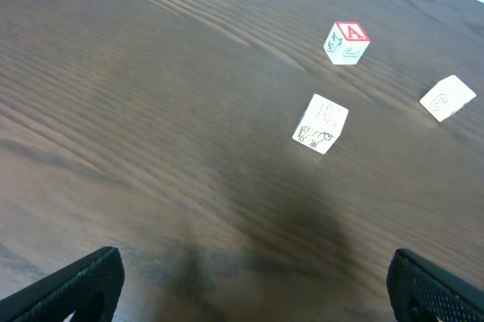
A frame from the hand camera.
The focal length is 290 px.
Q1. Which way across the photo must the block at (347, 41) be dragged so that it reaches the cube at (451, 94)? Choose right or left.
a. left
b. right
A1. b

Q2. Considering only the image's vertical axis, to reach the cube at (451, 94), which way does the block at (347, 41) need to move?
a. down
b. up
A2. a

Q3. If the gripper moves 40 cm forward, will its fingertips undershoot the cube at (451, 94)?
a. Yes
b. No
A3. b

